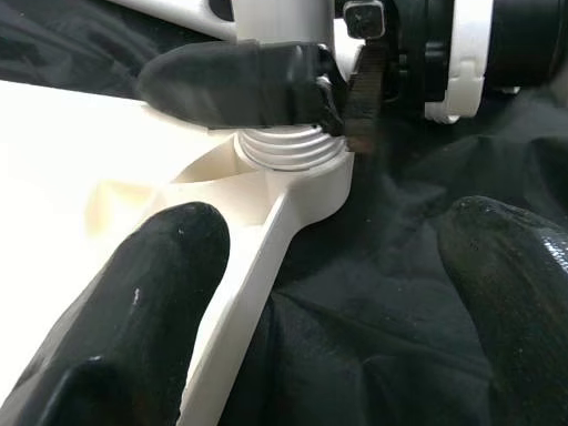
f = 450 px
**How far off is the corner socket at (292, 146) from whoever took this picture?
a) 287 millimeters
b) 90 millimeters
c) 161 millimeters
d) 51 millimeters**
c

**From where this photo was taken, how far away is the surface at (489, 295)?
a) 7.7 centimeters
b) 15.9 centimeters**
a

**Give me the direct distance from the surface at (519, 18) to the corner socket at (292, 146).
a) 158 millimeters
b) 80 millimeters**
b

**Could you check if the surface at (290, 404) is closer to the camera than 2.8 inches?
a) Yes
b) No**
b

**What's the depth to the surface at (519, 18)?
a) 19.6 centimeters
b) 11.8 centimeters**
b

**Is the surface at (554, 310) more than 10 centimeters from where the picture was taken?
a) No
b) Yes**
a

